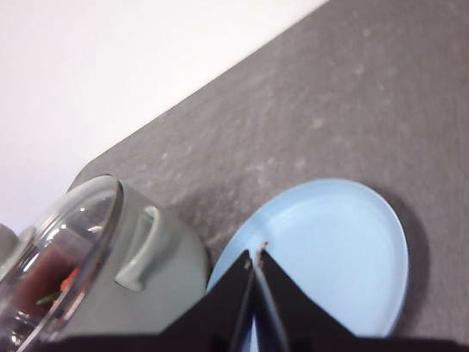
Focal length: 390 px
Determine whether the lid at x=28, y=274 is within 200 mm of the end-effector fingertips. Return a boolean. False
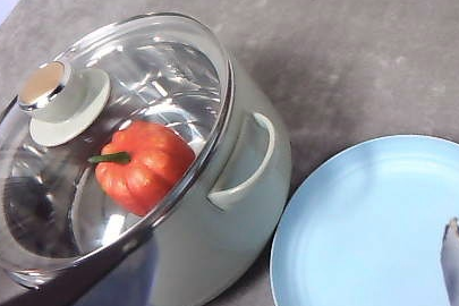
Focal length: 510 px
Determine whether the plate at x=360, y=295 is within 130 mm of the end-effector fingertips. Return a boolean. False
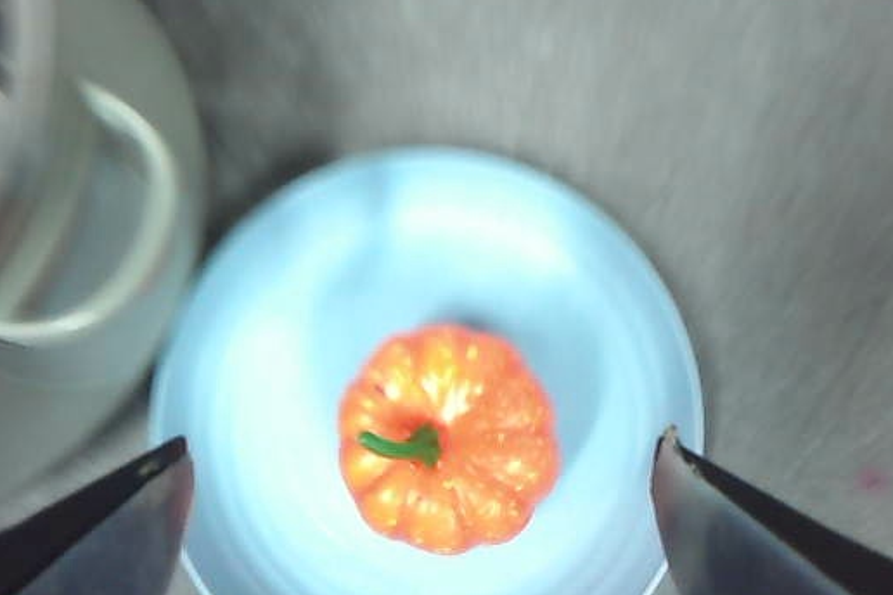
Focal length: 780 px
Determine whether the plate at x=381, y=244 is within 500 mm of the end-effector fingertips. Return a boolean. True
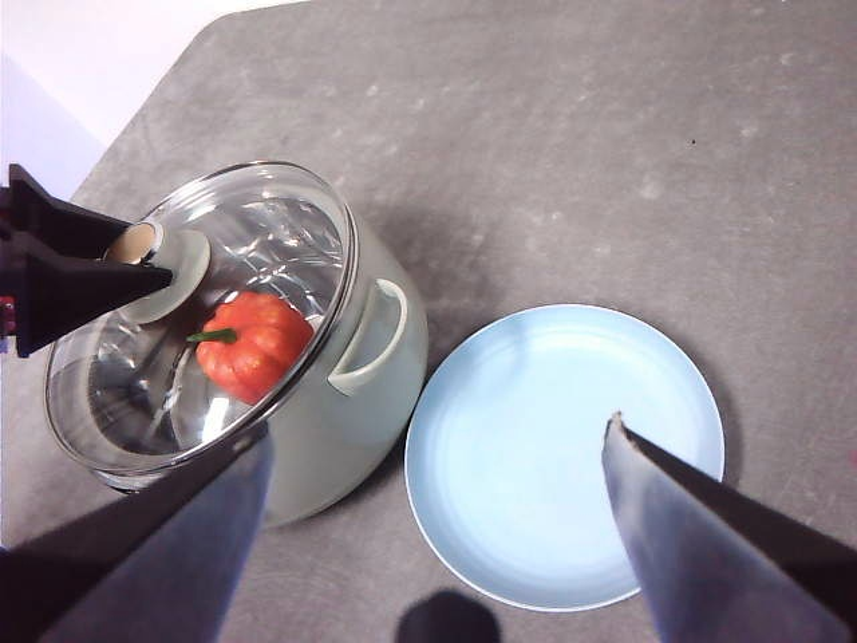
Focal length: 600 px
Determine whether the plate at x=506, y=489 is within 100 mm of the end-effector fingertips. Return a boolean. False
